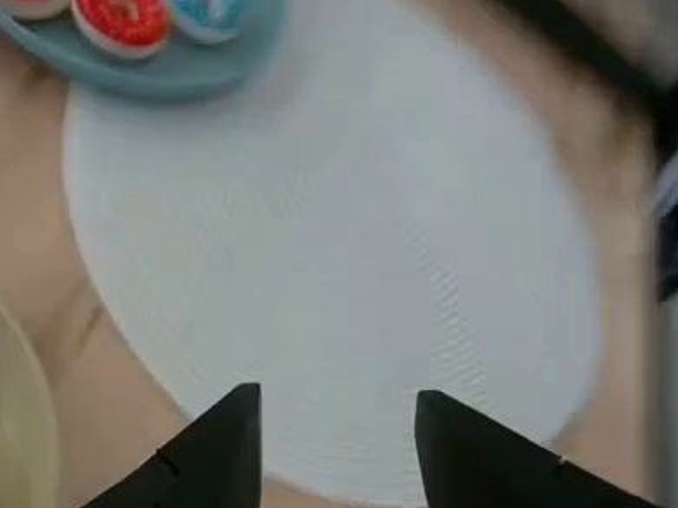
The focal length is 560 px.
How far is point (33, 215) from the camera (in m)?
0.25
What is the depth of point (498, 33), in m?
0.46
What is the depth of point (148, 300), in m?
0.26
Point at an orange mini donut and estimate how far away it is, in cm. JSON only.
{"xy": [123, 23], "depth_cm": 28.6}
